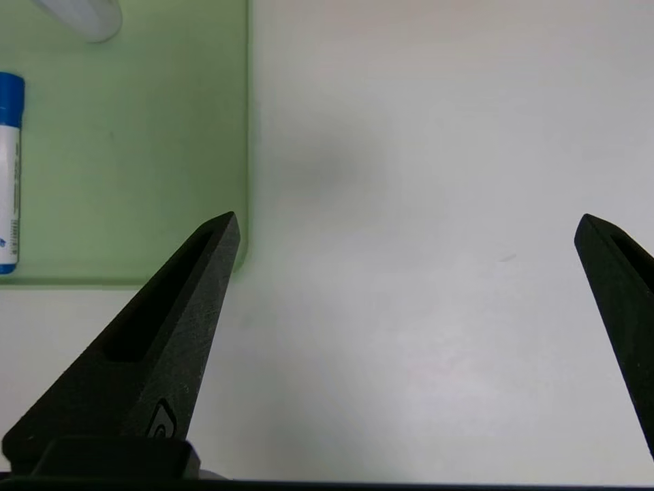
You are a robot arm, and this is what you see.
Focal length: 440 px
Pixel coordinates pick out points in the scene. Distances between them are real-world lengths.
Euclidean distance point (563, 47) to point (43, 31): 15.8 inches
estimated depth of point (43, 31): 13.9 inches
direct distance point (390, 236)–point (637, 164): 8.2 inches
